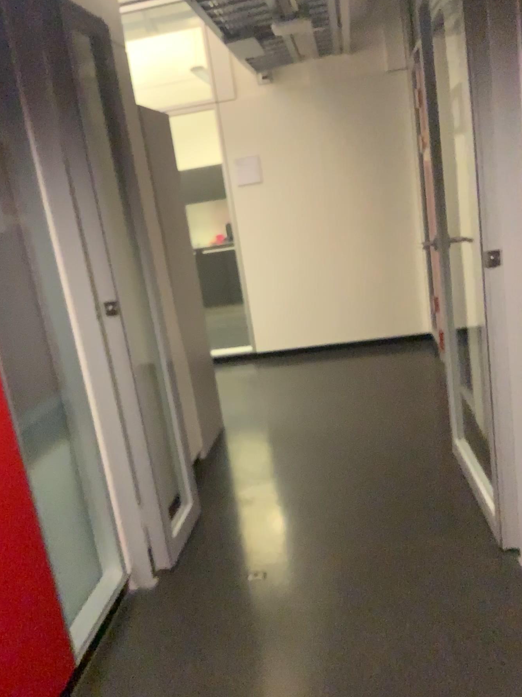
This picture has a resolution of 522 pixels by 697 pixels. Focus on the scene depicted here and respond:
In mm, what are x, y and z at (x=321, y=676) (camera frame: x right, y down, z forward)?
(177, 947, 1822)

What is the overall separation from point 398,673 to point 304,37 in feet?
10.9

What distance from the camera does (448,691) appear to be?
5.60 feet

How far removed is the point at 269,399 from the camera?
4.42 metres

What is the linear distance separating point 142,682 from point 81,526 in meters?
0.58

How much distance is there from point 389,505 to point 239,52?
276 centimetres

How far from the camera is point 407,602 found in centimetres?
208

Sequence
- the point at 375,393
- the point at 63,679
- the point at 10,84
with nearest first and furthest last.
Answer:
the point at 63,679 < the point at 10,84 < the point at 375,393

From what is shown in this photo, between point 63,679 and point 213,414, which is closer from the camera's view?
point 63,679

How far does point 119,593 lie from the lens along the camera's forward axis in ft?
7.76

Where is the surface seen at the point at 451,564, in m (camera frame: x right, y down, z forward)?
(0.68, 0.77, 2.24)

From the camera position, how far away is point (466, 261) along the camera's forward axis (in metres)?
3.07

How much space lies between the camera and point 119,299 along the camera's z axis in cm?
242

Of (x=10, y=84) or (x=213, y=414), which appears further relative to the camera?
(x=213, y=414)

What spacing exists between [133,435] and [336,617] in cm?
95

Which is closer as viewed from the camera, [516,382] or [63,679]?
[63,679]

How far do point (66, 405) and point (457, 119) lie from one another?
2.06 metres

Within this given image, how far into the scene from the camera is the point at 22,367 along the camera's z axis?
1.96m

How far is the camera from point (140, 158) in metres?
2.87

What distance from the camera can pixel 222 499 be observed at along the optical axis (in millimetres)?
3003

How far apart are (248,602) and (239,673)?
330mm

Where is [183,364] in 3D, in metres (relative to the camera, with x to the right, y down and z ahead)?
(-0.41, 0.09, 3.40)

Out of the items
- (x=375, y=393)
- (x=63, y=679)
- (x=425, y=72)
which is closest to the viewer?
(x=63, y=679)
